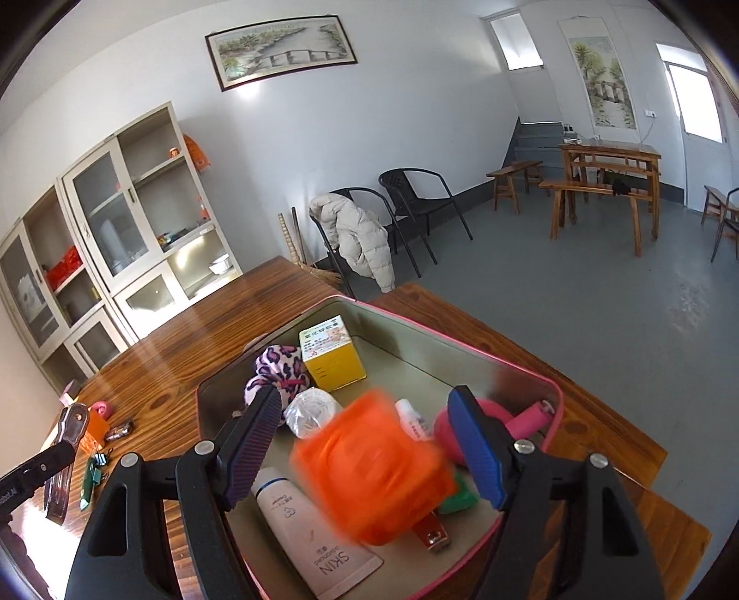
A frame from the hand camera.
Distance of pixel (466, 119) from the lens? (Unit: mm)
2469
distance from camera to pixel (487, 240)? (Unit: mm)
2109
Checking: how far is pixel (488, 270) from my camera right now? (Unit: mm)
1734
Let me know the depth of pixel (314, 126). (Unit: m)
1.80
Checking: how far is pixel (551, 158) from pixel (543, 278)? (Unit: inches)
98
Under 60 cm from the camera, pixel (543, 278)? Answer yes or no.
no
